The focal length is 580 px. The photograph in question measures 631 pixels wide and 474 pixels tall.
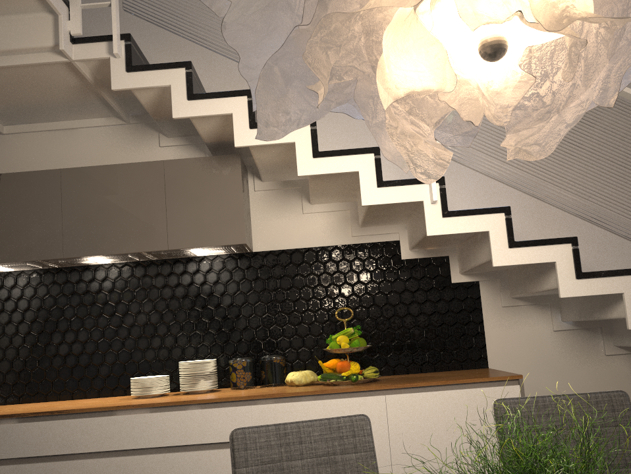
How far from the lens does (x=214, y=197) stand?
3359 millimetres

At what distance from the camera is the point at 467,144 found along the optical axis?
155 cm

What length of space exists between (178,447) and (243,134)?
1604 millimetres

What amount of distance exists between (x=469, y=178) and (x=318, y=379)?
1.59 m

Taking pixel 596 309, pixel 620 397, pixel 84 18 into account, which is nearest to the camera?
pixel 620 397

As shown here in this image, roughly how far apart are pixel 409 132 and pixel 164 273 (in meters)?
2.66

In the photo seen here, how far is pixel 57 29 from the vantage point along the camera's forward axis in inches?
114

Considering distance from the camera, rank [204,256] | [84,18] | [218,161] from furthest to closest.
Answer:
[84,18] > [204,256] > [218,161]

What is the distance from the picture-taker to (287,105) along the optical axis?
1.37 metres

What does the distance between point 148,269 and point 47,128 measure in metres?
1.14

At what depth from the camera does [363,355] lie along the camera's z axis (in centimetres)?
354

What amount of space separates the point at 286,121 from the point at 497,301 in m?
2.60

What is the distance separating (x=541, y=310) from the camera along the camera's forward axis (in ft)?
11.8

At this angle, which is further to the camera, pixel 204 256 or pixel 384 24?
pixel 204 256

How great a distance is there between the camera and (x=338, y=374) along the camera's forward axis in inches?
123

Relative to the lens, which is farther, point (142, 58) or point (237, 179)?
point (237, 179)

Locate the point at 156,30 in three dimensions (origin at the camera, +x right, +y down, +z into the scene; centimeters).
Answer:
(-105, -136, 392)

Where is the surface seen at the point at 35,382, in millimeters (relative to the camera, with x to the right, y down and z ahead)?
(-1727, 892, 3527)

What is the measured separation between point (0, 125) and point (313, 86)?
3.26 meters

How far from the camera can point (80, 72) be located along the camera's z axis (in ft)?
10.4

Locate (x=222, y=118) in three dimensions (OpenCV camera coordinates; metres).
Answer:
(-0.49, -0.61, 3.08)

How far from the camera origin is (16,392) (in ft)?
11.5

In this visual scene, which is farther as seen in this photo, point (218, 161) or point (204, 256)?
point (204, 256)
